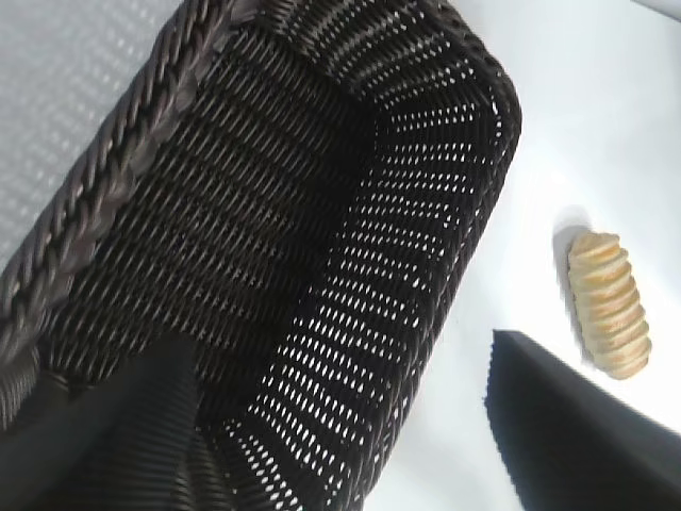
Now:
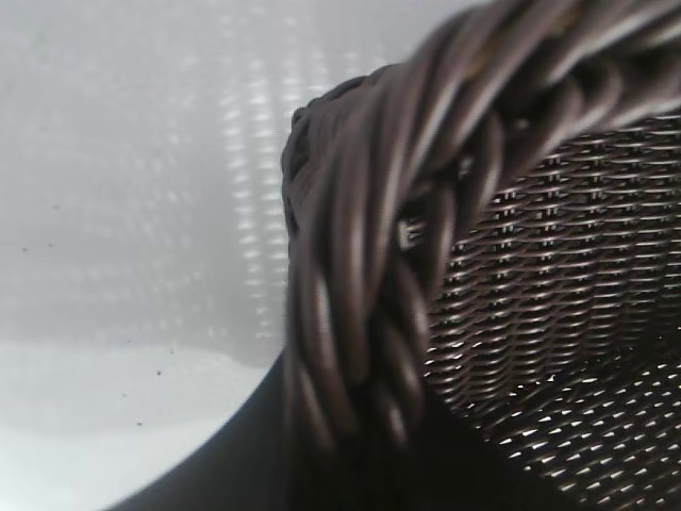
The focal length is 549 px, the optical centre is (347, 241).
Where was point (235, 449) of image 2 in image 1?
on the gripper
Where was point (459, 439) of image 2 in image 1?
on the gripper
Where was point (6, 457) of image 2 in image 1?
out of view
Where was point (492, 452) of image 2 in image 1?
on the gripper
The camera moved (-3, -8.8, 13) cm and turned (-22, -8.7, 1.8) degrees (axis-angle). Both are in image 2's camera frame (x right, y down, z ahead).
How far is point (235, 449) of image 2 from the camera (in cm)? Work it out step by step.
Match in image 1: it moves with the camera, so can't triangulate
Depth by eye ~ 7.4 cm
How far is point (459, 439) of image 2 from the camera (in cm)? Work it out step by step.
Match in image 1: it moves with the camera, so can't triangulate
Depth by eye ~ 7.9 cm
